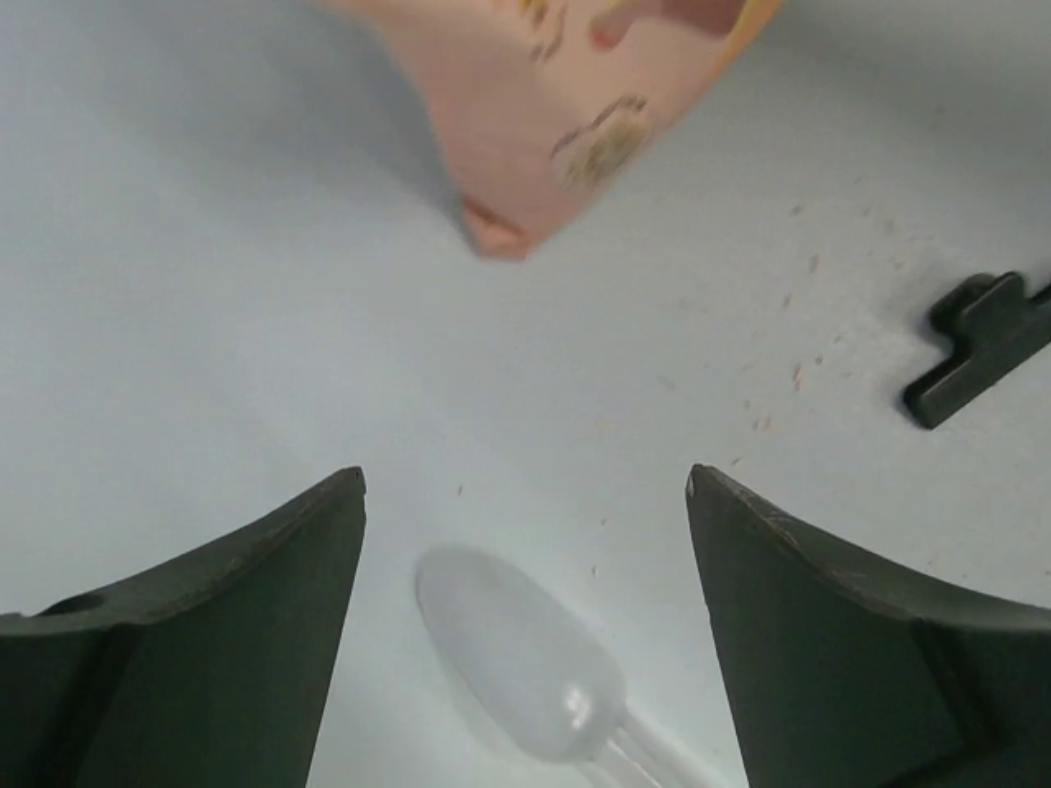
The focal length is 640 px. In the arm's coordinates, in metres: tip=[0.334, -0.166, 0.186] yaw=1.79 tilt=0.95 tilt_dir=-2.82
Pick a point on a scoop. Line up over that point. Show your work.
Scoop: pixel (537, 672)
Where the gripper would land: (585, 458)
Offset right in the image ≈ -0.025 m
Offset up in the image ≈ -0.108 m
Image right, in the arm's axes = (cos(yaw), sin(yaw)) = (cos(1.79), sin(1.79)) = (-0.217, 0.976)
Image up, in the arm's axes = (-sin(yaw), cos(yaw)) = (-0.976, -0.217)
Move = offset right * image right + offset up * image up = -0.025 * (-0.217, 0.976) + (-0.108) * (-0.976, -0.217) = (0.111, -0.001) m
New position = tip + move = (0.334, -0.166) + (0.111, -0.001) = (0.445, -0.167) m
Distance to move = sqrt(0.111^2 + (-0.001)^2) = 0.111 m
Lined up to begin with (within 0.02 m)? 0.111 >= 0.02, so no
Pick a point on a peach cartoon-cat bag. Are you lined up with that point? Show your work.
Peach cartoon-cat bag: pixel (546, 94)
Where the gripper would land: (585, 458)
Offset right in the image ≈ -0.004 m
Offset up in the image ≈ 0.134 m
Image right, in the arm's axes = (cos(yaw), sin(yaw)) = (cos(1.79), sin(1.79)) = (-0.217, 0.976)
Image up, in the arm's axes = (-sin(yaw), cos(yaw)) = (-0.976, -0.217)
Move = offset right * image right + offset up * image up = -0.004 * (-0.217, 0.976) + 0.134 * (-0.976, -0.217) = (-0.130, -0.033) m
New position = tip + move = (0.334, -0.166) + (-0.130, -0.033) = (0.204, -0.199) m
Distance to move = sqrt((-0.130)^2 + (-0.033)^2) = 0.134 m
Lined up (within 0.02 m)? 0.134 >= 0.02, so no
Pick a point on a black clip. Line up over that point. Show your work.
Black clip: pixel (997, 327)
Where the gripper would land: (585, 458)
Offset right in the image ≈ 0.189 m
Offset up in the image ≈ 0.059 m
Image right, in the arm's axes = (cos(yaw), sin(yaw)) = (cos(1.79), sin(1.79)) = (-0.217, 0.976)
Image up, in the arm's axes = (-sin(yaw), cos(yaw)) = (-0.976, -0.217)
Move = offset right * image right + offset up * image up = 0.189 * (-0.217, 0.976) + 0.059 * (-0.976, -0.217) = (-0.099, 0.172) m
New position = tip + move = (0.334, -0.166) + (-0.099, 0.172) = (0.235, 0.006) m
Distance to move = sqrt((-0.099)^2 + 0.172^2) = 0.198 m
Lined up to begin with (within 0.02 m)? 0.198 >= 0.02, so no
